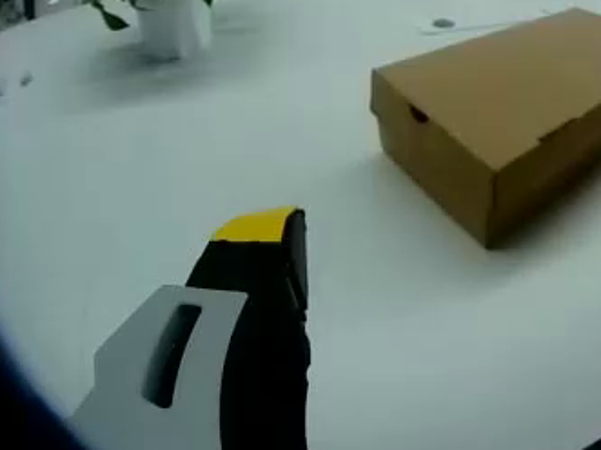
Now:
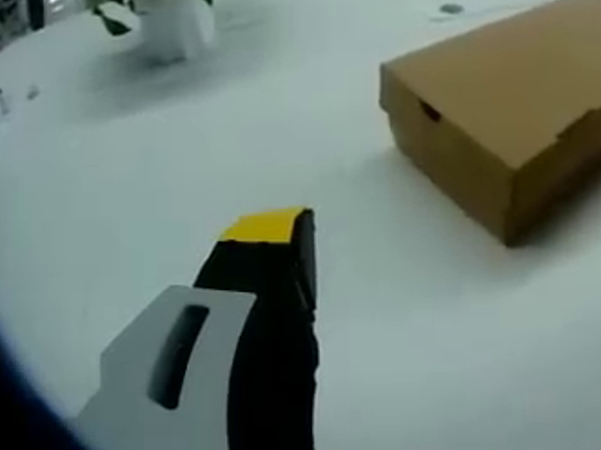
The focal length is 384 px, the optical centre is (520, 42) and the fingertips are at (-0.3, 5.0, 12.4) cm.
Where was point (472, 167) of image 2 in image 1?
[456, 170]
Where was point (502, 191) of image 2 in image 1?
[483, 193]
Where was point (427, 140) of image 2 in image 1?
[414, 143]
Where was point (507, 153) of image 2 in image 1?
[489, 155]
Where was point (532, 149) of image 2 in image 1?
[514, 152]
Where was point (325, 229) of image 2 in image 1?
[314, 230]
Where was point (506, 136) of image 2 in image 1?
[490, 139]
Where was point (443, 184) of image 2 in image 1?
[428, 187]
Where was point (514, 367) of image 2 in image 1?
[494, 366]
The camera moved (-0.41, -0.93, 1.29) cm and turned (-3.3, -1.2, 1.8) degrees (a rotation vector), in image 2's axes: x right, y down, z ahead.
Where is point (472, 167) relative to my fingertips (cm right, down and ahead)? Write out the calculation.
In image 1: (456, 170)
Lens distortion: small
Without the rotation = (456, 170) rotated by (3.3, 1.2, -1.8) degrees = (469, 147)
Disparity in y = 147 - 167 = -20 px
Pixels from centre = 147 - 42 = 105 px
Depth = (focal length * move down - pixels from centre * move ahead) / disparity = (384 * (-0.93) - 105 * 1.29) / (-20) = (-357.12 - 135.45) / (-20) = -492.57 / (-20) = 24.6 cm
Right of the camera ~ -3.2 cm
Down from the camera ~ 8.4 cm
From the fingertips = (right, down, depth) - fingertips = (-3.2, 8.4, 24.6) - (-0.3, 5.0, 12.4) = (-2.9, 3.4, 12.2) cm
Is that point where the fingertips would close? no
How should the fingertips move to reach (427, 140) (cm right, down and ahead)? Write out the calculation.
In image 1: (414, 143)
Lens distortion: too large to triangulate
Depth ~ 27.9 cm
Right of the camera ~ -7.0 cm
Down from the camera ~ 7.4 cm
From the fingertips = (right, down, depth) - fingertips = (-7.0, 7.4, 27.9) - (-0.3, 5.0, 12.4) = (-6.7, 2.4, 15.5) cm
Is that point where the fingertips would close? no
